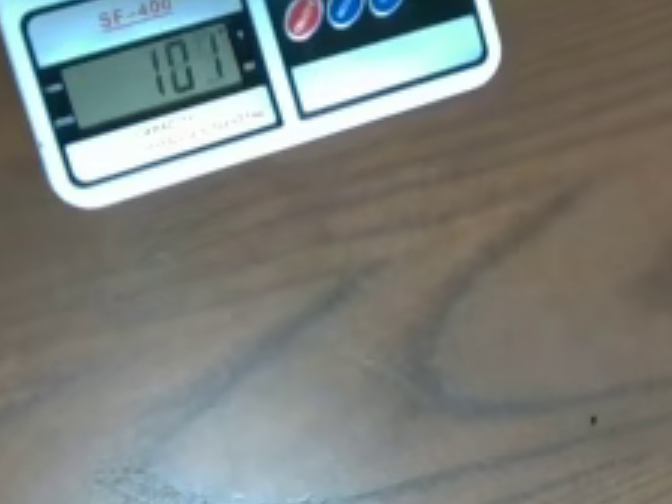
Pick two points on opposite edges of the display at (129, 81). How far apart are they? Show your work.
True span ≈ 5.1 cm
Edges: (72, 99), (233, 51)
Apparent span = √((233 − 72)² + (99 − 51)²) = 168 px
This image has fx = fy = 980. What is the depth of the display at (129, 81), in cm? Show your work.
Distance from the camera = focal length × true span / apparent span = 980 × 5.1 / 168 = 29.8 cm
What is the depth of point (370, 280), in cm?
32.7
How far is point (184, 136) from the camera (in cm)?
30.3
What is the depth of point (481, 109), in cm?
34.1
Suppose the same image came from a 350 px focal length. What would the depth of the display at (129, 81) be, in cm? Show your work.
Distance from the camera = focal length × true span / apparent span = 350 × 5.1 / 168 = 10.6 cm
